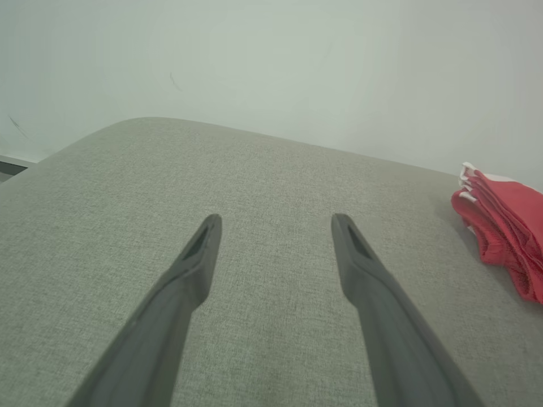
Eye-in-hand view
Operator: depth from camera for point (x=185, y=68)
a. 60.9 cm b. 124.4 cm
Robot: a
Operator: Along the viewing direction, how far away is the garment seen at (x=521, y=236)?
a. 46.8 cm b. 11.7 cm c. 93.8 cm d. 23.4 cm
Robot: d
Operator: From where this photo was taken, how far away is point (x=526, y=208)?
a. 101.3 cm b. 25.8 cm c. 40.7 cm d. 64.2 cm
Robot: b
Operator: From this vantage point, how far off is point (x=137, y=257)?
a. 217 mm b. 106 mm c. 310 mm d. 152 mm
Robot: a
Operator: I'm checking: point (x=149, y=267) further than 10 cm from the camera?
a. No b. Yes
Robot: b
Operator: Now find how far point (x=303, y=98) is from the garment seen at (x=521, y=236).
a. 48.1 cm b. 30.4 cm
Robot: a
